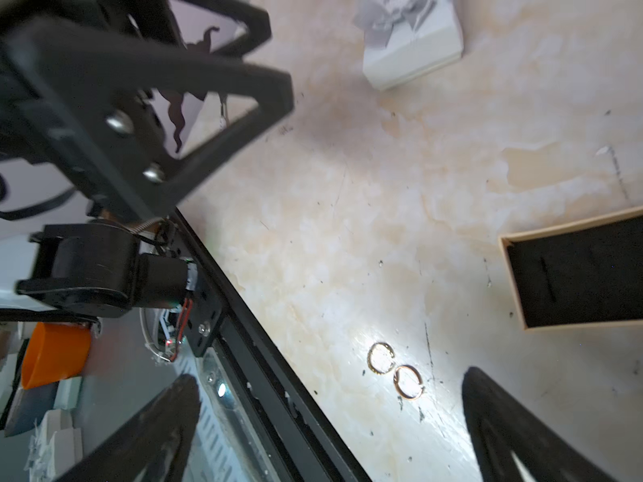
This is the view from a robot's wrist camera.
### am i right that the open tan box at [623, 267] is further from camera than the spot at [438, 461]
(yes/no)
no

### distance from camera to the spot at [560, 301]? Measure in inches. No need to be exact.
around 5 inches

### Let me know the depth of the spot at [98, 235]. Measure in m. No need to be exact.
around 0.29 meters

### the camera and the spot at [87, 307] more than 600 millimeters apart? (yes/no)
no

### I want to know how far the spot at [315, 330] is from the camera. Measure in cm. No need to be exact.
around 24 centimeters

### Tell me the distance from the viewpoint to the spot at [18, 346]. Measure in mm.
around 594 millimeters

